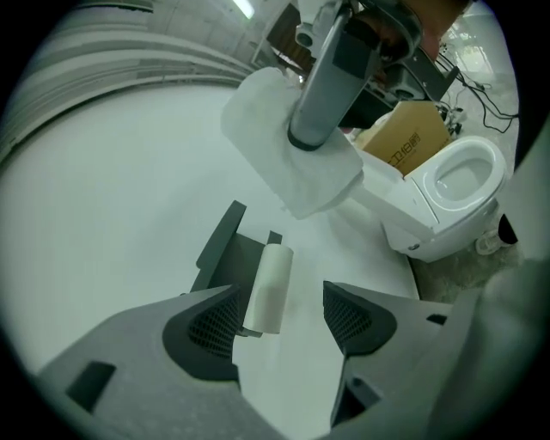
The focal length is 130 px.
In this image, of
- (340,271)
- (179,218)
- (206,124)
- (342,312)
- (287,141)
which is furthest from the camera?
(206,124)

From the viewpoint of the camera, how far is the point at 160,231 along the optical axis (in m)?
0.185

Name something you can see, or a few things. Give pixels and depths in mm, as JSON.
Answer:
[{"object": "holder", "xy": [222, 249], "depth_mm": 127}, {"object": "thin old roll", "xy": [269, 288], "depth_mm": 141}]

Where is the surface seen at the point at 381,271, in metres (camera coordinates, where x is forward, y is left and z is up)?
(0.367, -0.368, -0.184)

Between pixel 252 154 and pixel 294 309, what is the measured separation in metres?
0.262

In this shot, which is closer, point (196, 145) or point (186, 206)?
point (186, 206)

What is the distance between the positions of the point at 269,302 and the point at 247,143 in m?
0.168

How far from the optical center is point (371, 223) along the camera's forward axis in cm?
45.3

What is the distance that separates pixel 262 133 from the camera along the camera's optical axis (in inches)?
4.06

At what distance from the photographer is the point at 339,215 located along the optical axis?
434 mm

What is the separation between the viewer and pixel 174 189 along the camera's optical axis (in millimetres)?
240

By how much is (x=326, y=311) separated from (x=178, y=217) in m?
0.272

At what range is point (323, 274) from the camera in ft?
0.963

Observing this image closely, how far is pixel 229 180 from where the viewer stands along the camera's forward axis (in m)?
0.327

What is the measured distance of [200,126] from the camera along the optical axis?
17.19 inches

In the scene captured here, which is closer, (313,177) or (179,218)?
(313,177)

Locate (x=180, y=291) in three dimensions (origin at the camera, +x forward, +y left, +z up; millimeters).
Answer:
(155, 146, -109)

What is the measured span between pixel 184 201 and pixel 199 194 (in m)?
0.039
